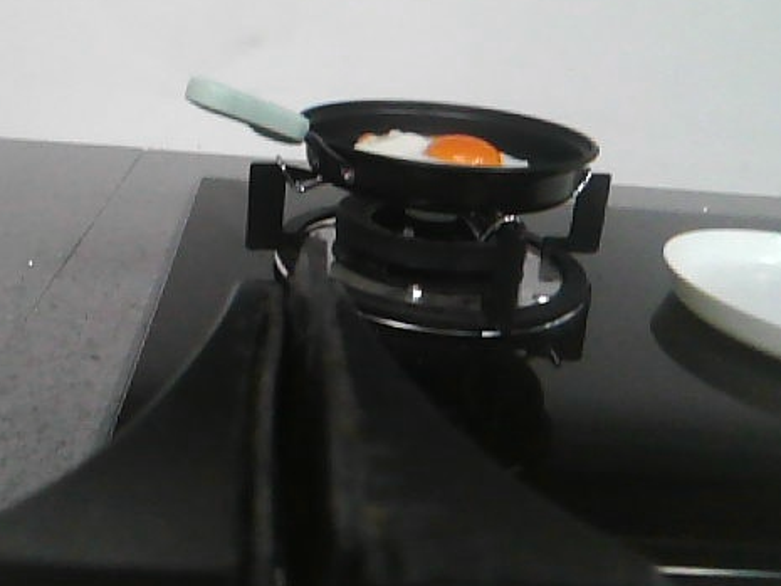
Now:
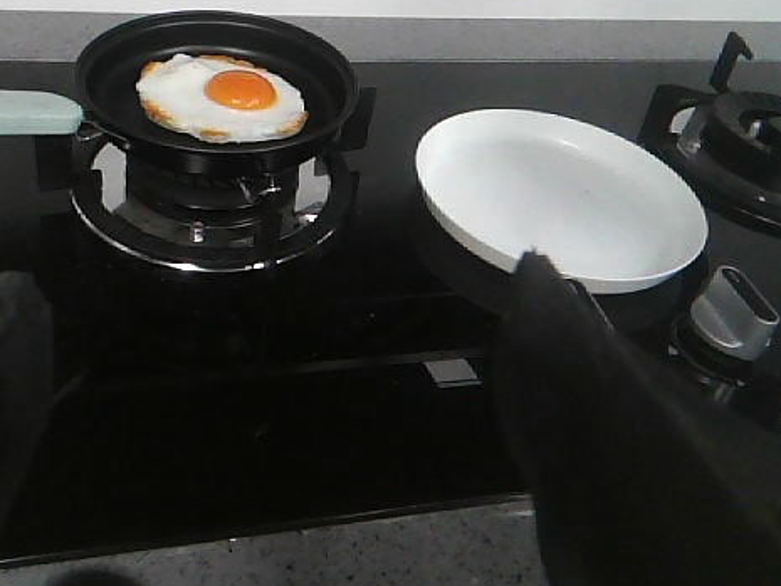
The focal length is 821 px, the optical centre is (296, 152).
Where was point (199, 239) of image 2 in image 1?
[417, 298]
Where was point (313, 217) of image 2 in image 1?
[545, 299]
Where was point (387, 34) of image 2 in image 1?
hidden
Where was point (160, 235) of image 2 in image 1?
[374, 293]
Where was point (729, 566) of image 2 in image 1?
on the gripper
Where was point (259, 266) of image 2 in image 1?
[488, 334]
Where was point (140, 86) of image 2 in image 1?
[356, 146]
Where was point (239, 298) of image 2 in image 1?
[468, 357]
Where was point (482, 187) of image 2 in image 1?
[748, 300]
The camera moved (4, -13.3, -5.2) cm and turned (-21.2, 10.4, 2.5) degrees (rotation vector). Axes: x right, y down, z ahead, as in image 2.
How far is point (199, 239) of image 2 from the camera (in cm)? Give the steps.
In image 1: (417, 298)
Lens distortion: small
With the camera's turn undone = (417, 298) rotated by (21.2, -10.4, -2.5) degrees = (265, -12)
Shift in y = -12 - 239 = -251 px
Pixels from centre = -12 - 152 = -164 px
Depth = (focal length * move down - pixels from centre * move ahead) / shift = (821 * (-13.3) - (-164) * (-5.2)) / (-251) = (-10919.3 - 852.8) / (-251) = -11772.1 / (-251) = 46.9 cm
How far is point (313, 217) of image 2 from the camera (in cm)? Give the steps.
In image 1: (545, 299)
Lens distortion: small
With the camera's turn undone = (545, 299) rotated by (21.2, -10.4, -2.5) degrees = (388, -16)
Shift in y = -16 - 217 = -233 px
Pixels from centre = -16 - 152 = -168 px
Depth = (focal length * move down - pixels from centre * move ahead) / shift = (821 * (-13.3) - (-168) * (-5.2)) / (-233) = (-10919.3 - 873.6) / (-233) = -11792.9 / (-233) = 50.6 cm
